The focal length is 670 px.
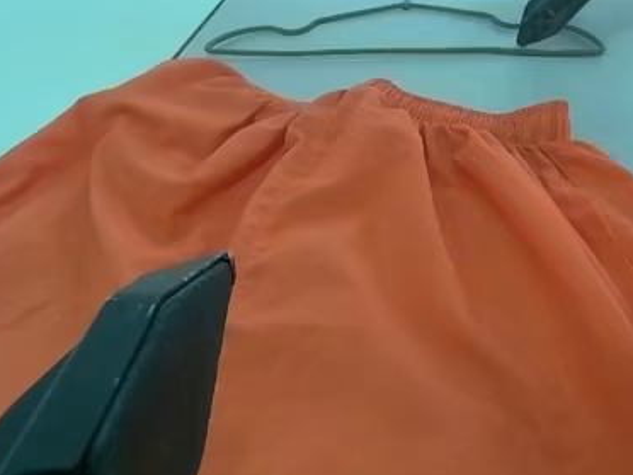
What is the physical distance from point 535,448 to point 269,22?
1.380 ft

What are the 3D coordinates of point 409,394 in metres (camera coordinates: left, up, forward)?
(-0.034, -0.057, 0.244)

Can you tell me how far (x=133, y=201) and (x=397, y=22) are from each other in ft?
0.891

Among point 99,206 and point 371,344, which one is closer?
point 371,344

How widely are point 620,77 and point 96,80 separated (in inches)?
14.49

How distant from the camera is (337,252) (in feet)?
1.005

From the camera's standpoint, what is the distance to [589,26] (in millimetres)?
479

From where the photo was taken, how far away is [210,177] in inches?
14.31

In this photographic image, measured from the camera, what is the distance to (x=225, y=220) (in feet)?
1.156

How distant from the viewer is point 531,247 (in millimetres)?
285

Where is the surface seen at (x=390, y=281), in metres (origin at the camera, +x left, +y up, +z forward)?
(-0.032, -0.019, 0.287)

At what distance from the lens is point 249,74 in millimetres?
496

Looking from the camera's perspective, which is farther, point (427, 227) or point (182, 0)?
point (182, 0)

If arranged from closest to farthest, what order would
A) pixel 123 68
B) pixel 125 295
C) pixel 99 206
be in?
pixel 125 295, pixel 99 206, pixel 123 68

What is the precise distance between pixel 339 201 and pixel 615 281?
134mm

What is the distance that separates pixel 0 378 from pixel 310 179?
0.166m

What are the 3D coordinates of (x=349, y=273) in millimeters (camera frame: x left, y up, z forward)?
(-15, -16, 295)

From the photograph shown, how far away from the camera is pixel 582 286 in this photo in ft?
0.846

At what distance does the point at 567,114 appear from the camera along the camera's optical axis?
366 millimetres

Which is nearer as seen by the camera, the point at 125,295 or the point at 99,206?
the point at 125,295

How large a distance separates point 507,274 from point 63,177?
0.240 m

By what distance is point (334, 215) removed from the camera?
1.067 feet

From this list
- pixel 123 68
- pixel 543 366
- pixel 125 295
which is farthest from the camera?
pixel 123 68
